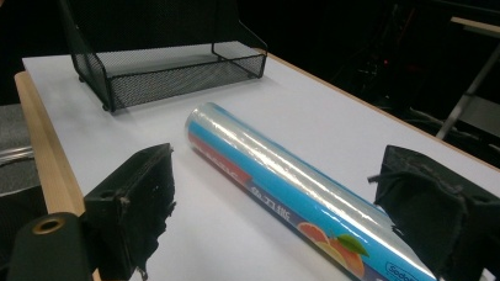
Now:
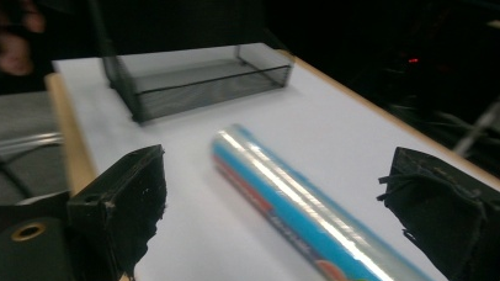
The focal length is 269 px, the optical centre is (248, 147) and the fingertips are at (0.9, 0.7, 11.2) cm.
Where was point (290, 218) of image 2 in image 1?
[270, 187]
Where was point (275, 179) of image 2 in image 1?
[254, 151]
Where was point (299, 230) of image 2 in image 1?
[281, 197]
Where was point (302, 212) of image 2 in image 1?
[283, 180]
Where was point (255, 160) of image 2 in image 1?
[232, 135]
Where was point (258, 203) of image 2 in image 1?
[235, 176]
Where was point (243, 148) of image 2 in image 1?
[219, 124]
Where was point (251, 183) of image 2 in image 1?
[229, 156]
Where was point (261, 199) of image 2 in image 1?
[240, 171]
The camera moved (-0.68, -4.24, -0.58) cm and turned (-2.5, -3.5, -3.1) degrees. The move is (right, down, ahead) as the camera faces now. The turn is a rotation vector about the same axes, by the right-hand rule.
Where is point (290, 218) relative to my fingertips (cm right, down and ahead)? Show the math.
In image 1: (270, 187)
Lens distortion: small
Without the rotation = (270, 187) rotated by (2.5, 3.5, 3.1) degrees = (285, 177)
Shift in y = 177 - 218 = -41 px
Pixels from centre = 177 - 147 = 30 px
Depth = (focal length * move down - pixels from centre * move ahead) / shift = (269 * (-4.24) - 30 * (-0.58)) / (-41) = (-1140.56 - (-17.4)) / (-41) = -1123.16 / (-41) = 27.4 cm
Right of the camera = (x - centre x) * depth / focal length = (290 - 248) * 27.4 / 269 = 4.3 cm
Down from the camera = (y - centre y) * depth / focal length = (218 - 147) * 27.4 / 269 = 7.2 cm
Offset = (right, down, depth) - fingertips = (4.3, 7.2, 27.4) - (0.9, 0.7, 11.2) = (3.4, 6.5, 16.2) cm
Between the fingers? no
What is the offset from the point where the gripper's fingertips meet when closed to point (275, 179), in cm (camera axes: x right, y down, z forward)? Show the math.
In image 1: (254, 151)
Lens distortion: small
Without the rotation = (254, 151) rotated by (2.5, 3.5, 3.1) degrees = (271, 140)
Shift in y = 140 - 179 = -39 px
Pixels from centre = 140 - 147 = -7 px
Depth = (focal length * move down - pixels from centre * move ahead) / shift = (269 * (-4.24) - (-7) * (-0.58)) / (-39) = (-1140.56 - 4.06) / (-39) = -1144.62 / (-39) = 29.3 cm
Right of the camera = (x - centre x) * depth / focal length = (275 - 248) * 29.3 / 269 = 2.9 cm
Down from the camera = (y - centre y) * depth / focal length = (179 - 147) * 29.3 / 269 = 3.5 cm
Offset = (right, down, depth) - fingertips = (2.9, 3.5, 29.3) - (0.9, 0.7, 11.2) = (2.0, 2.8, 18.1) cm
Between the fingers? no
